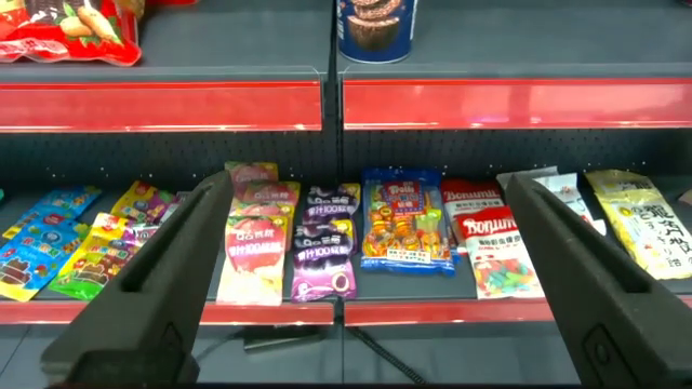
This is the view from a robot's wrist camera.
Query: the depth at the spot at 110,58? Give it in centimeters. Leave out the unit.
Result: 30.2
Query: the depth at the spot at 331,150? Give it in centimeters. Leave out the unit.
Result: 72.4
Query: the depth at the spot at 35,299? Give it in centimeters. Leave out the unit.
Result: 64.5
Query: the depth at the spot at 330,256? Give it in centimeters. Leave out the unit.
Result: 63.2
Query: the depth at the spot at 556,80? Give it in centimeters. Leave out the unit.
Result: 28.3
Query: the depth at the spot at 247,259? Give it in centimeters. Leave out the unit.
Result: 61.9
Query: From the camera, how far is the spot at 622,64? Give it in centimeters. Leave out the unit.
Result: 28.9
